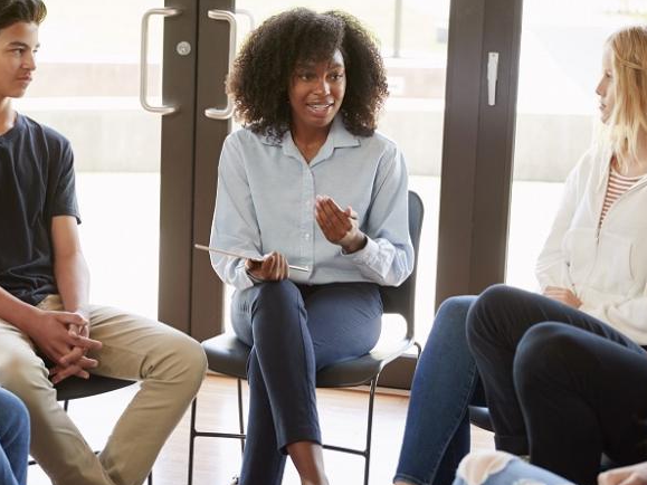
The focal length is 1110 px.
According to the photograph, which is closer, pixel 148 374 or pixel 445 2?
pixel 148 374

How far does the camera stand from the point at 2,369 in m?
2.29

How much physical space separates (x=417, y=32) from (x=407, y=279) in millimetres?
1090

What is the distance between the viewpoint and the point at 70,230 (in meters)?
2.71

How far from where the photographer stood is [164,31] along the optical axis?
376 cm

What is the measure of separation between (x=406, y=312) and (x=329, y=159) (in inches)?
17.1

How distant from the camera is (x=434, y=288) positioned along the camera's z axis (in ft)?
12.1

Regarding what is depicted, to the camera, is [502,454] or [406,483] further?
[406,483]

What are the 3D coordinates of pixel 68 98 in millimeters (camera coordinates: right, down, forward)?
(-910, -513, 3967)

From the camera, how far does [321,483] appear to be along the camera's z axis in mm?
2305

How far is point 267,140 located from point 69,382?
81 centimetres

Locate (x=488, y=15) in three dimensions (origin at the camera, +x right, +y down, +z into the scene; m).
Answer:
(0.51, -0.70, 3.45)

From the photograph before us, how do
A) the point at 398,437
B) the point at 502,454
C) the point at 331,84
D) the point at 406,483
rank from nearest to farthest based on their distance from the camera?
the point at 502,454 → the point at 406,483 → the point at 331,84 → the point at 398,437

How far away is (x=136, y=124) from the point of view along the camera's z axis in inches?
153

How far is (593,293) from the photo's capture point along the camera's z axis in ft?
8.18

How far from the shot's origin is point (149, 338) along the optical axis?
255 centimetres

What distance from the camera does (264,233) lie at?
2.80 m

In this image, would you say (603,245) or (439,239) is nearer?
(603,245)

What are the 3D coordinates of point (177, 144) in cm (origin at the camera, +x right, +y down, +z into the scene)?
(-50, -34, 381)

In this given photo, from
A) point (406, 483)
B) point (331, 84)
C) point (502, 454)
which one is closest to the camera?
point (502, 454)

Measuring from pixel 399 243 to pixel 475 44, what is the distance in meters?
1.00

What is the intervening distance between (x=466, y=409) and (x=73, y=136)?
2156 mm

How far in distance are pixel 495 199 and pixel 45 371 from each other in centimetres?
169
